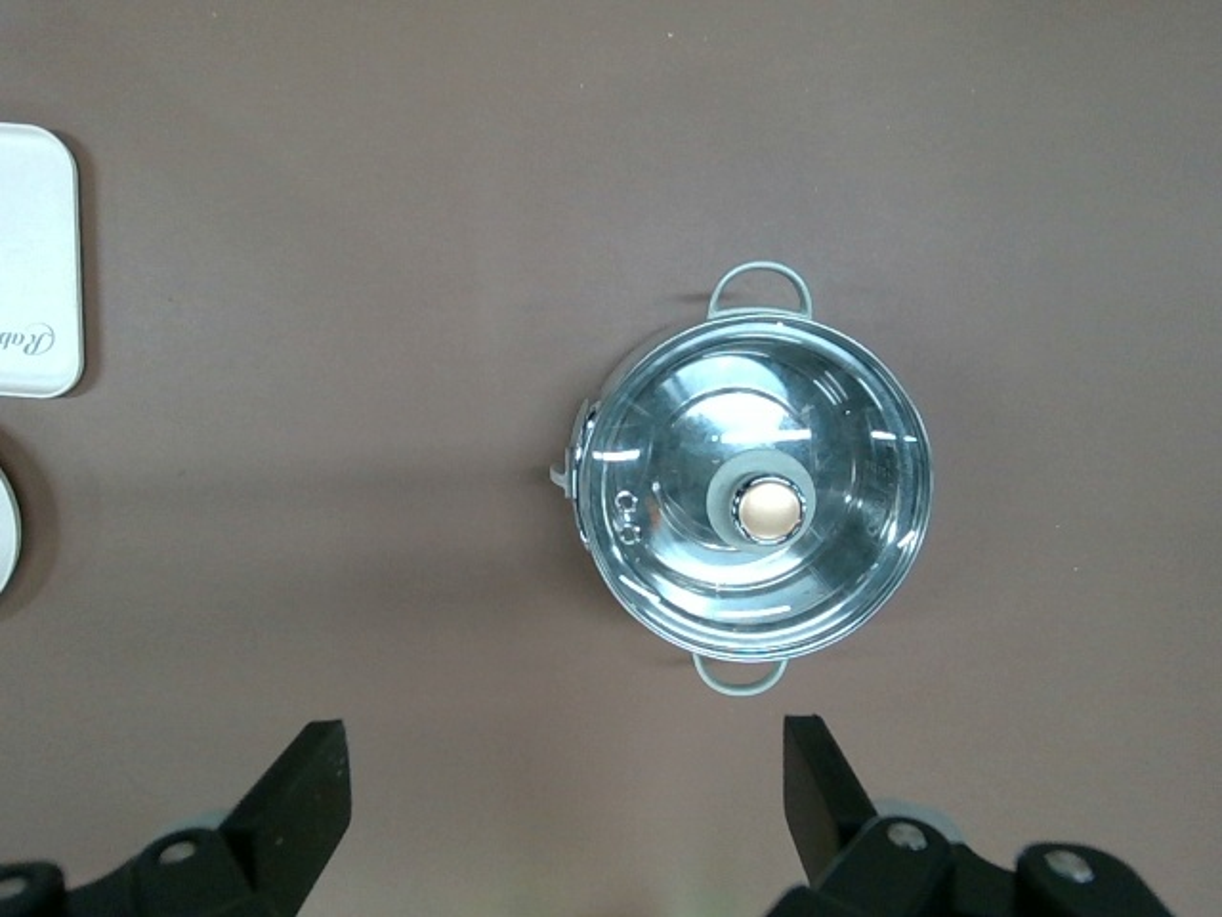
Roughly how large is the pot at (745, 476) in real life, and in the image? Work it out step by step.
Physical span: about 23.9 cm
Edges: (624, 604), (880, 363)
Span in the image = sqrt((880 - 624)^2 + (604 - 363)^2) = 352 px
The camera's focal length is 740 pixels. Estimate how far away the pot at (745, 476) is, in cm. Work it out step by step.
Distance from the camera = focal length * physical span / span in the image = 740 * 23.9 / 352 = 50.2 cm
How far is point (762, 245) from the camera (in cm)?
61.3
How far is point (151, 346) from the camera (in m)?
0.628
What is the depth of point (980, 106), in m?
0.596
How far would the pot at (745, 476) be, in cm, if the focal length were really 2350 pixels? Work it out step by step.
Distance from the camera = focal length * physical span / span in the image = 2350 * 23.9 / 352 = 159.6 cm
